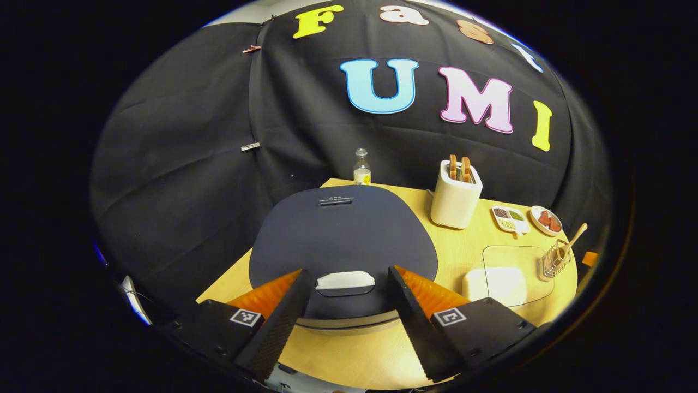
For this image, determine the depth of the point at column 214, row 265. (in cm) 59.1 cm
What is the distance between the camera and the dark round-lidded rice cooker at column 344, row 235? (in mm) 200 mm
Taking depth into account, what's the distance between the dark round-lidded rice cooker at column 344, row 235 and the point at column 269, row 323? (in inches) 5.7 in
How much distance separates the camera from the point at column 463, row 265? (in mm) 334 mm
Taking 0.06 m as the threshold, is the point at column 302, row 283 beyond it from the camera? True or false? True
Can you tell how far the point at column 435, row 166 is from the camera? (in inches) 25.0 in
